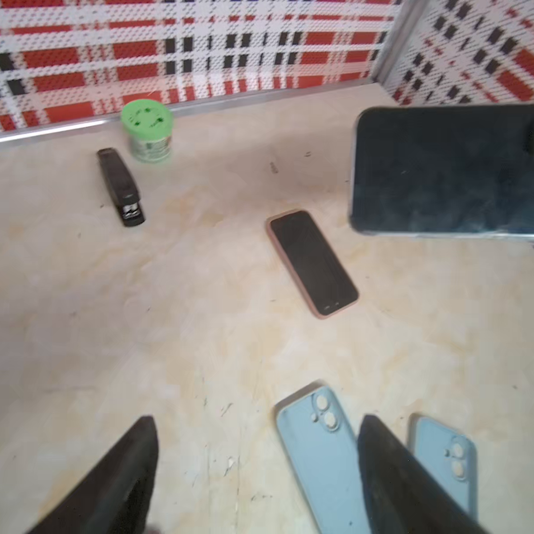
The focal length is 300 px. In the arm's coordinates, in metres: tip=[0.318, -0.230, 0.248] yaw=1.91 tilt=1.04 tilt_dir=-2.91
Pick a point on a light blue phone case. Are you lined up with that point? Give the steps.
Light blue phone case: pixel (434, 440)
Spot straight below the gripper: (210, 459)
Offset right in the picture ≈ 0.249 m
Offset up in the picture ≈ 0.016 m
Picture right, in the arm's axes = (cos(yaw), sin(yaw)) = (cos(1.91), sin(1.91)) = (-0.333, 0.943)
Picture up, in the arm's axes = (-sin(yaw), cos(yaw)) = (-0.943, -0.333)
Move = offset right · picture right + offset up · picture up = 0.249 · (-0.333, 0.943) + 0.016 · (-0.943, -0.333) = (-0.098, 0.229) m
New position = tip + move = (0.318, -0.230) + (-0.098, 0.229) = (0.220, -0.001) m
Distance to move = √((-0.098)² + 0.229²) = 0.249 m
Lined up (within 0.02 m)? 0.249 ≥ 0.02, so no
